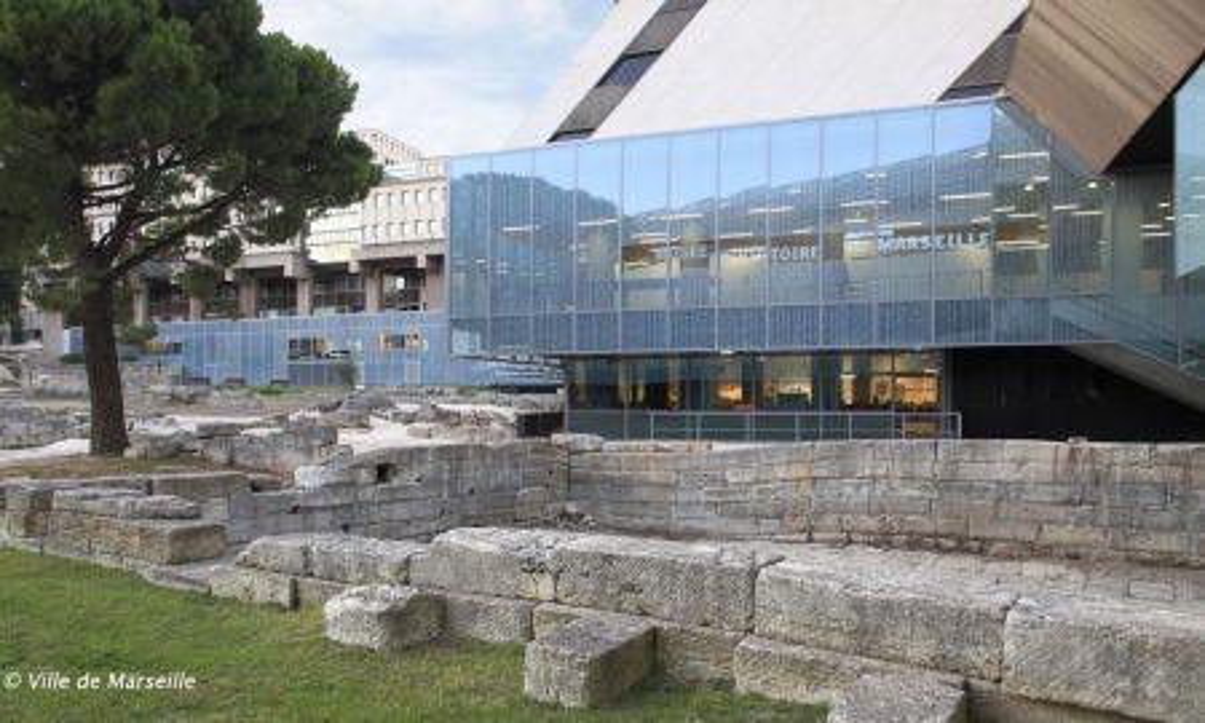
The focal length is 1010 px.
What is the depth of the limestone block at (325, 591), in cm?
651.8
